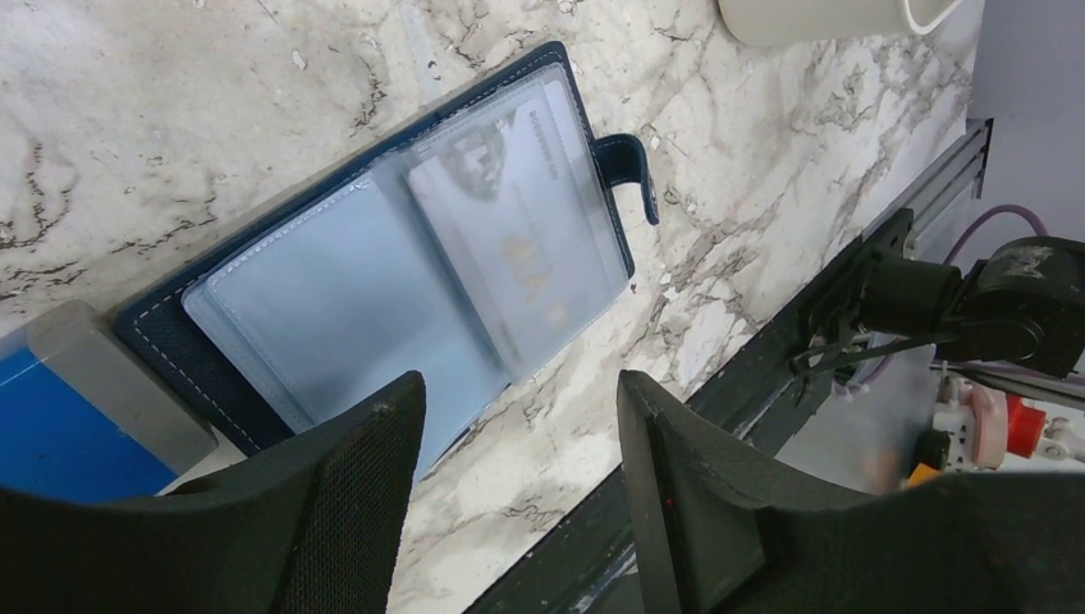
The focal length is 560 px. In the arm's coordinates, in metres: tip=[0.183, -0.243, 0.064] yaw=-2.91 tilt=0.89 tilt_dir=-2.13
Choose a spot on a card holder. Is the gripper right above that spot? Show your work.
Card holder: pixel (381, 282)
Going straight down, the gripper lands at: (434, 341)
Gap right in the picture ~ -0.016 m
Gap up in the picture ~ 0.022 m
Picture right, in the arm's axes = (cos(yaw), sin(yaw)) = (cos(-2.91), sin(-2.91)) = (-0.973, -0.230)
Picture up, in the arm's axes = (-sin(yaw), cos(yaw)) = (0.230, -0.973)
Move = gap right * picture right + gap up * picture up = -0.016 * (-0.973, -0.230) + 0.022 * (0.230, -0.973) = (0.021, -0.018) m
Goal = tip + move = (0.183, -0.243) + (0.021, -0.018) = (0.204, -0.261) m
Length of the move = sqrt(0.021**2 + (-0.018)**2) = 0.028 m
Lined up (within 0.02 m)? 0.028 >= 0.02, so no
